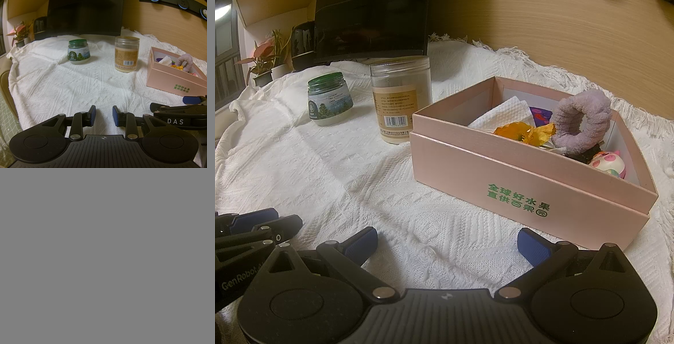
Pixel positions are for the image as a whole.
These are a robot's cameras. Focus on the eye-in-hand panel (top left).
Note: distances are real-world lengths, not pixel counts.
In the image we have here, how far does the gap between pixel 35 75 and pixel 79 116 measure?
27.5 cm

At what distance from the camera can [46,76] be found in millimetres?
254

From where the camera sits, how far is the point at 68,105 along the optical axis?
0.574ft

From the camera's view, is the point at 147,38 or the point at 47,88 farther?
the point at 147,38

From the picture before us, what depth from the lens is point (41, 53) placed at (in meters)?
0.445

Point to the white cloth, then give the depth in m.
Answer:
[64,84], 0.229 m

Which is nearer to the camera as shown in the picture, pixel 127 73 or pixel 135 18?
pixel 127 73

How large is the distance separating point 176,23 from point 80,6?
0.508 meters

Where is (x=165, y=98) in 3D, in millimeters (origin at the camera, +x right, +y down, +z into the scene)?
(141, 30, 190)

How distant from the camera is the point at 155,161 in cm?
3.4

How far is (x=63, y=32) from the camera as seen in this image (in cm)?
56.2

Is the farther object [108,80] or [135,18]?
[135,18]

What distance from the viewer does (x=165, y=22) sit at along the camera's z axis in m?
0.325

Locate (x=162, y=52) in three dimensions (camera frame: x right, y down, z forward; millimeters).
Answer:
(232, -135, 321)

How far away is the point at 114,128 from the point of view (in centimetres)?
13.9

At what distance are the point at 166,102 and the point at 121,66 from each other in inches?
6.34

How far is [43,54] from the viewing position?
43.0 centimetres

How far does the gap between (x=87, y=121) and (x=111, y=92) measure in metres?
0.117
